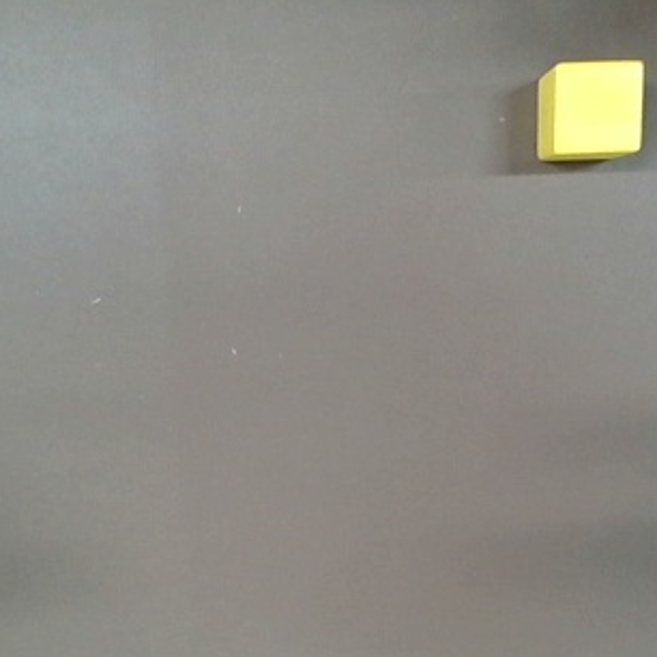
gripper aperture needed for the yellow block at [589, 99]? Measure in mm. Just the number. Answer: 56
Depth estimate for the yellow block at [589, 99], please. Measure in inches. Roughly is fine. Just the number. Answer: 18
